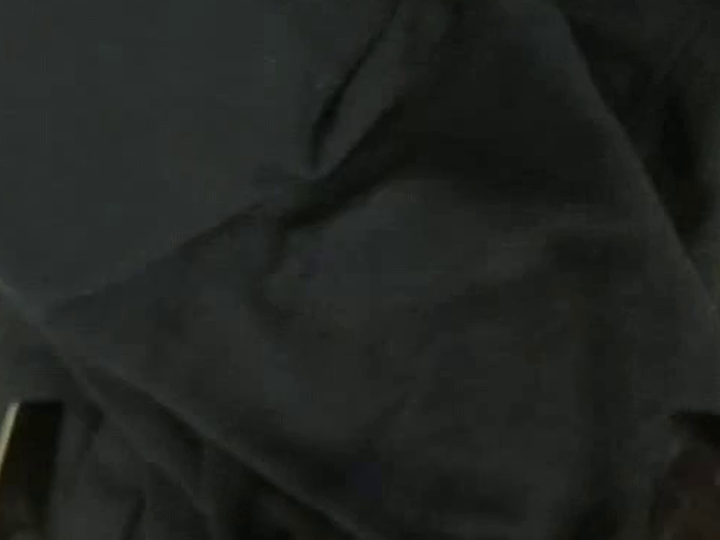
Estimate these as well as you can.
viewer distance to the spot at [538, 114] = 244 millimeters
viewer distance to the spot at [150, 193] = 259 millimeters
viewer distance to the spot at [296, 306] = 247 millimeters
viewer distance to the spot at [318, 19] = 257 millimeters
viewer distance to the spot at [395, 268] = 243 millimeters
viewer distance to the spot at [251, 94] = 257 millimeters
